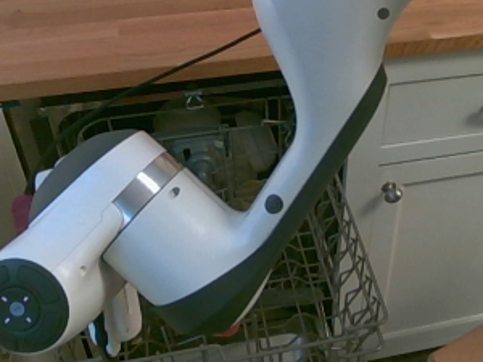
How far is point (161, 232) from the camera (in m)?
0.453
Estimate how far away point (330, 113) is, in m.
0.405
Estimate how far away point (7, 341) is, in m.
0.428
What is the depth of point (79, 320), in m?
0.438
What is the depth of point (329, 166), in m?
0.423
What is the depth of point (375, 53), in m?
0.398
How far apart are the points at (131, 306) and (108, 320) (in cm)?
4.8
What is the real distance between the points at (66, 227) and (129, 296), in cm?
23.2
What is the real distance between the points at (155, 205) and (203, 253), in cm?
5.0
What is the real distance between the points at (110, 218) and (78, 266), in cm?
3.9
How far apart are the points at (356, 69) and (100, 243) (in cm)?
21.8
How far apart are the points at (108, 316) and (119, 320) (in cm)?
1.2
